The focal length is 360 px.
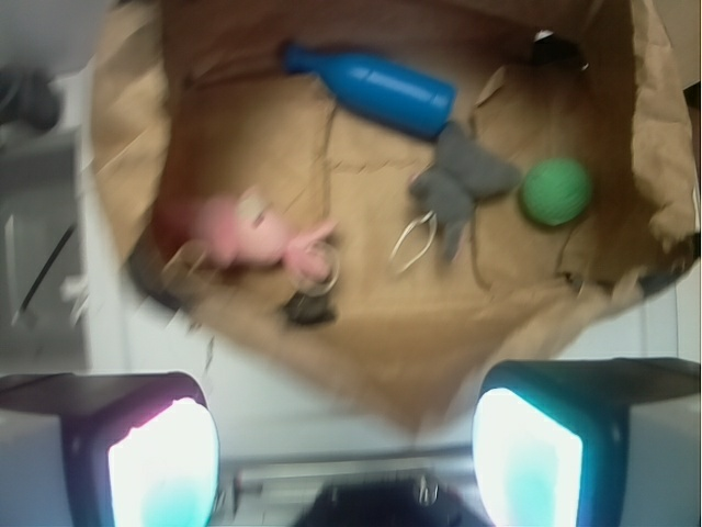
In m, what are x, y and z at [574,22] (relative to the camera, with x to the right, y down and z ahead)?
(0.136, -0.139, 0.187)

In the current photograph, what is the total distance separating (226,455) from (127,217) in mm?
173

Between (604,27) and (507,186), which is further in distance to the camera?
(507,186)

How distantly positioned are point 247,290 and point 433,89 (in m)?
0.177

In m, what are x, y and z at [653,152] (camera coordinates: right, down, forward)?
(0.142, -0.052, 0.147)

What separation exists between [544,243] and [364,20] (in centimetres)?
19.2

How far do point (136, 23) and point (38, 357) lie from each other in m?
0.248

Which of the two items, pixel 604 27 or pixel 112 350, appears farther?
pixel 112 350

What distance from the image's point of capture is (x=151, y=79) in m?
0.147

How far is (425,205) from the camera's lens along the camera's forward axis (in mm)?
216

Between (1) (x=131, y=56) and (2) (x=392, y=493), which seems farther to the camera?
(2) (x=392, y=493)

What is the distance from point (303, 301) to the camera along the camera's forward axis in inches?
9.47

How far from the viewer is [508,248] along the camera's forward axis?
0.241 m

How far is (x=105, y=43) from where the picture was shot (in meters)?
0.147

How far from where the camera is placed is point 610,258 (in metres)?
0.205

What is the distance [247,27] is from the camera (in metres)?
0.216

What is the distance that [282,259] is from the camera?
0.244 metres

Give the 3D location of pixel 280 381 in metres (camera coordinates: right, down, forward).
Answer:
(-0.035, 0.074, 0.238)

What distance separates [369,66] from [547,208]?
0.144 meters

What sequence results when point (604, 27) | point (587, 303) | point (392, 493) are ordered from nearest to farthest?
1. point (587, 303)
2. point (604, 27)
3. point (392, 493)

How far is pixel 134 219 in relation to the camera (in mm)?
137

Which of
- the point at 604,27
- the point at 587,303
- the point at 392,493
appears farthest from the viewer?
the point at 392,493

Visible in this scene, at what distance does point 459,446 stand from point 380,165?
0.634 ft
